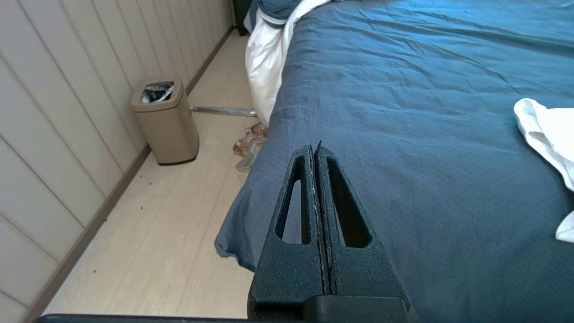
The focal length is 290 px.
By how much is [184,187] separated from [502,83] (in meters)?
0.950

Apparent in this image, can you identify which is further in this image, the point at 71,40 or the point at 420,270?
the point at 71,40

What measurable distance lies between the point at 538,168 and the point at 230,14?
2054 millimetres

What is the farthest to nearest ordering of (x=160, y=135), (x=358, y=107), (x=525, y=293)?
1. (x=160, y=135)
2. (x=358, y=107)
3. (x=525, y=293)

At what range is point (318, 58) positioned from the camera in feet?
1.846

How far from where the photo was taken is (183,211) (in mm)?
979

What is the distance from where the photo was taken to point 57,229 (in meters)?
0.822

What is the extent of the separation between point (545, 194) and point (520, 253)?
0.247ft

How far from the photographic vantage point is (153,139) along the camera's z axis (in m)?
1.049

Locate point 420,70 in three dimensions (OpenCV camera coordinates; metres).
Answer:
(0.236, -0.170, 0.517)

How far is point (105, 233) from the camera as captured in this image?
0.932m

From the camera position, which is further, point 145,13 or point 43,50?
point 145,13

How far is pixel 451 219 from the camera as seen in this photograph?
337 millimetres

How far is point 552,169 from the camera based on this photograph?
35.1 cm

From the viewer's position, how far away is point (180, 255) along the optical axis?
87.0 centimetres

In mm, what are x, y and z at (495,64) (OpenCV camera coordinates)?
(384, -187, 535)

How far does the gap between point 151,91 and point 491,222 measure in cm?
108.4

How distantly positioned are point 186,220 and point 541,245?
0.883 m

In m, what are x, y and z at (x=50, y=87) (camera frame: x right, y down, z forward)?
(-0.624, -0.208, 0.764)

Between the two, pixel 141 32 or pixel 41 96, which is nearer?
pixel 41 96

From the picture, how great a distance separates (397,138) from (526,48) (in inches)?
16.94

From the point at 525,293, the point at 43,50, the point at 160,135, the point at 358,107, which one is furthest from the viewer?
the point at 160,135

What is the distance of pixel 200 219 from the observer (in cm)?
95.5
